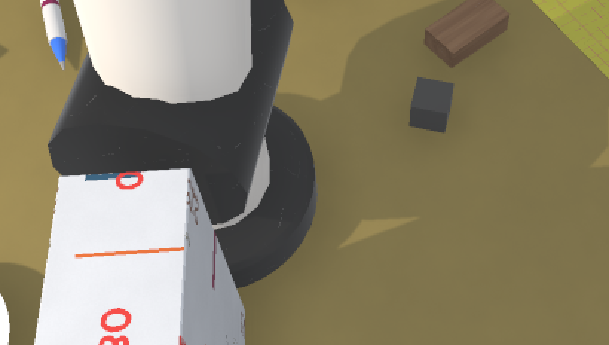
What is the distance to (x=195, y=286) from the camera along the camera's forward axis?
380 millimetres

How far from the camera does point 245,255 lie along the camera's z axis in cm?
52.8

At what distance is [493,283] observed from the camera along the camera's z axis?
543 mm

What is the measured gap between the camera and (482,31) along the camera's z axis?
618mm

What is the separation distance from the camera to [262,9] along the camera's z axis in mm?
458

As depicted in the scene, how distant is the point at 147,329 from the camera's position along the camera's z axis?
0.346 m

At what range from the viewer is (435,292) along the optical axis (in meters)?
0.543
